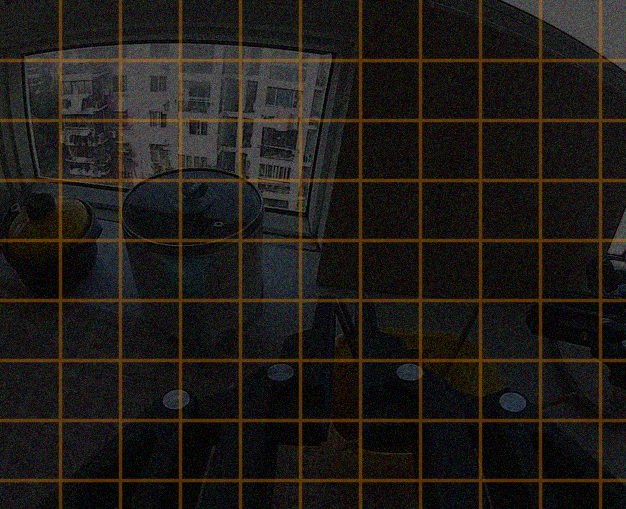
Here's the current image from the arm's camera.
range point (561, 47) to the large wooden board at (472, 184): 0.312 metres
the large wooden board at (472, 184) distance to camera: 0.417 metres
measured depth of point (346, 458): 0.185 metres
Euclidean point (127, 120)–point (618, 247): 1.227 metres
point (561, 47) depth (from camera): 0.359 metres
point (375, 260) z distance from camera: 0.481 metres
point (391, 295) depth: 0.508 metres
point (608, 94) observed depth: 0.325 metres
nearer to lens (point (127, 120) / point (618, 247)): Point (127, 120)
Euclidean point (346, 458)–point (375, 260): 0.327 metres
